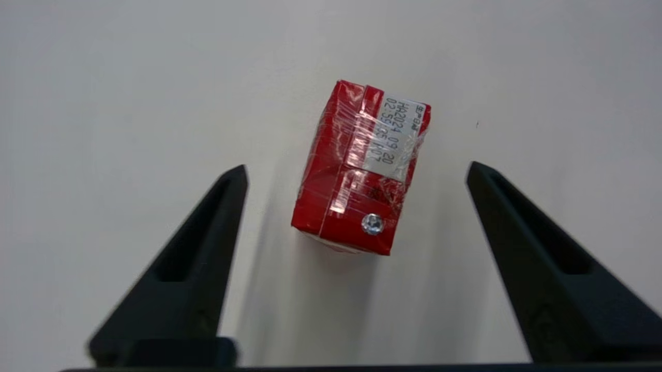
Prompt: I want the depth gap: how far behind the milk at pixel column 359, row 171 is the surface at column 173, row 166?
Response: 8.1 cm

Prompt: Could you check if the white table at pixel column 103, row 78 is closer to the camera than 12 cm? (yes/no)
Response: no

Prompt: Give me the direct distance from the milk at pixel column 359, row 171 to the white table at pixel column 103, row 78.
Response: 17.0 cm

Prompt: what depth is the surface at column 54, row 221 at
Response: 17.1 cm

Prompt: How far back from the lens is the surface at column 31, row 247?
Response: 16.9 cm

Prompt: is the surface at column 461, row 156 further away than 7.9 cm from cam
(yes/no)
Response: yes

